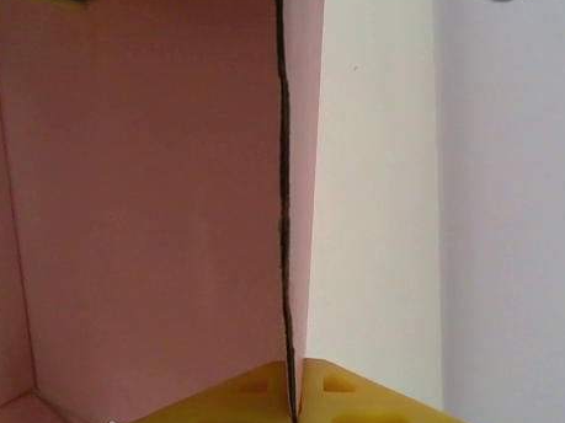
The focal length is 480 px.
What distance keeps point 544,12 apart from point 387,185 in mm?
236

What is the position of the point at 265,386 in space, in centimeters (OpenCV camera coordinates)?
(-0.3, 2.9, 8.1)

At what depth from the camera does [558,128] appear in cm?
46.3

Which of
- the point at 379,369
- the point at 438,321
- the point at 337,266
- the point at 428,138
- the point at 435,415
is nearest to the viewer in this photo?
the point at 435,415

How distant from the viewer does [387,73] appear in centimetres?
38.5

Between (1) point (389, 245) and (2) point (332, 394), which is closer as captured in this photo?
(2) point (332, 394)

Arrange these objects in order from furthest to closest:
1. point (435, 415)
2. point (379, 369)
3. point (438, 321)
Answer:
point (438, 321) > point (379, 369) > point (435, 415)

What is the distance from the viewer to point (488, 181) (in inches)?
20.40

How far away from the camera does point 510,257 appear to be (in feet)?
1.724

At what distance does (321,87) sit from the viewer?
30.6 cm

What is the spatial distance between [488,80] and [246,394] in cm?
49.5

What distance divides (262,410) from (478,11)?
1.671 feet

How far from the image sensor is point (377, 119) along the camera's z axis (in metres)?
0.375

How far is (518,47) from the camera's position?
18.29 inches

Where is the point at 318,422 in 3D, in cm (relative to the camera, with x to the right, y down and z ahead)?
(0.5, 3.0, 6.9)

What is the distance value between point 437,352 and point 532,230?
0.556 ft

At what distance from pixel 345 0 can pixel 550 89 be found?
258mm

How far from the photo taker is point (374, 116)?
373 millimetres

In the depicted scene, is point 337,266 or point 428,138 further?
point 428,138

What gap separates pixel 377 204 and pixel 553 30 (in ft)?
0.827

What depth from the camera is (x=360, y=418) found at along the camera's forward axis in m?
0.072

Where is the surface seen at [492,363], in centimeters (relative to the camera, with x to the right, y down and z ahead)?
(25.1, 18.1, 57.0)
